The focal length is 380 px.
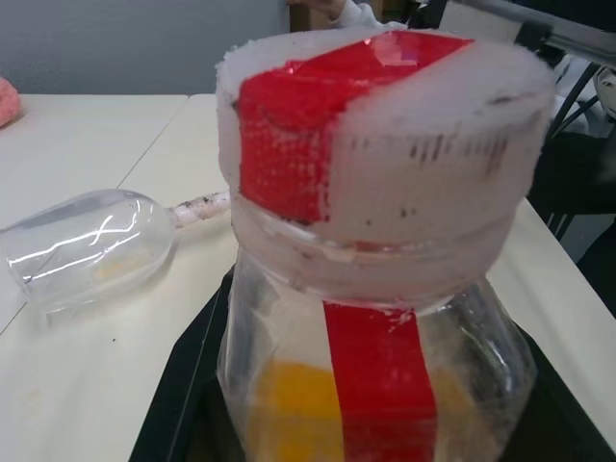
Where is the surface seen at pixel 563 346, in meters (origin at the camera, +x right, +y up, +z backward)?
(0.166, -0.072, -0.246)

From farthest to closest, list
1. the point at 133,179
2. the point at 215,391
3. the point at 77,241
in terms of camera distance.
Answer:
the point at 133,179
the point at 77,241
the point at 215,391

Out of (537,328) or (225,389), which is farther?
(537,328)

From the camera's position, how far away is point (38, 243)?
0.222 meters

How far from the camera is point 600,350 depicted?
0.245 meters

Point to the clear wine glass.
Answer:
(91, 246)

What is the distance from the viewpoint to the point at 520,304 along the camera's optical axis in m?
0.276

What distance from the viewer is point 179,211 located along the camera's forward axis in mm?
261

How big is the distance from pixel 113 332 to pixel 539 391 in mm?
243

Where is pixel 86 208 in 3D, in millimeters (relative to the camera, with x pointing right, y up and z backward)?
(-139, 17, -237)

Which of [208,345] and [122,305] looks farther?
[122,305]

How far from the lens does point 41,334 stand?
0.241 m

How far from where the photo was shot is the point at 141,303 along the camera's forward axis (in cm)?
26.0

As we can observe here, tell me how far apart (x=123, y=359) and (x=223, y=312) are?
19.2 centimetres

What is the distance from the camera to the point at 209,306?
72 mm

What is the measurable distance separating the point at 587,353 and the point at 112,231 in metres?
0.312

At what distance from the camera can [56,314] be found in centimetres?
25.4

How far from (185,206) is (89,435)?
0.144 meters
